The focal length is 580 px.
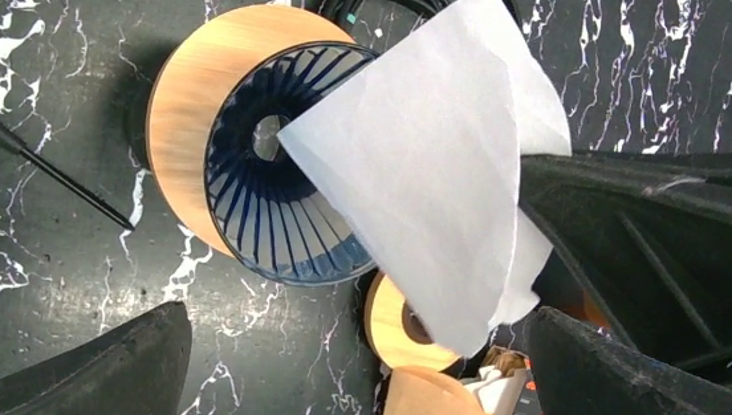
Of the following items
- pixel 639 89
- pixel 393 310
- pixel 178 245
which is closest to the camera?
pixel 178 245

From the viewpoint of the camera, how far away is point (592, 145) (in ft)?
1.927

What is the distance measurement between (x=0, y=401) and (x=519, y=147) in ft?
0.431

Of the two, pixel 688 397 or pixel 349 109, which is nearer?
pixel 688 397

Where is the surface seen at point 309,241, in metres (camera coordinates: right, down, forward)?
(-0.025, 0.015, 0.254)

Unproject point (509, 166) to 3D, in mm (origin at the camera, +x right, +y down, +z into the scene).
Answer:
(40, -11, 161)

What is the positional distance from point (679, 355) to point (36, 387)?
16.9cm

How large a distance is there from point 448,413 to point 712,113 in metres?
0.488

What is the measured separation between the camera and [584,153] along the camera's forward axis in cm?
17.7

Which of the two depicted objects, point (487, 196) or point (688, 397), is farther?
point (487, 196)

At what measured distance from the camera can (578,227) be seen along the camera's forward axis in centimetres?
17.8

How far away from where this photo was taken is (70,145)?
0.356 metres

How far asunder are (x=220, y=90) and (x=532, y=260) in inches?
5.99

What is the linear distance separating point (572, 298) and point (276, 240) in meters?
0.365

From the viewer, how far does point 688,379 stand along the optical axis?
9.4 cm

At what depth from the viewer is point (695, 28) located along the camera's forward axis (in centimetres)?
64.0

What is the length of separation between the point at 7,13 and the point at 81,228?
0.427ft

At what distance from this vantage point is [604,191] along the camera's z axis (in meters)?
0.169

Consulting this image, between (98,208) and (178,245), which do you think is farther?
(178,245)

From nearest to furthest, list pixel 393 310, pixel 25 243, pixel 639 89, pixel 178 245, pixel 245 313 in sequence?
pixel 25 243 → pixel 178 245 → pixel 245 313 → pixel 393 310 → pixel 639 89

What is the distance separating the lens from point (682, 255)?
0.542ft

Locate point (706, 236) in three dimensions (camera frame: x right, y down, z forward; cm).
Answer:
(9.5, 0.8, 15.9)

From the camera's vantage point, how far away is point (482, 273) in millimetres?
173
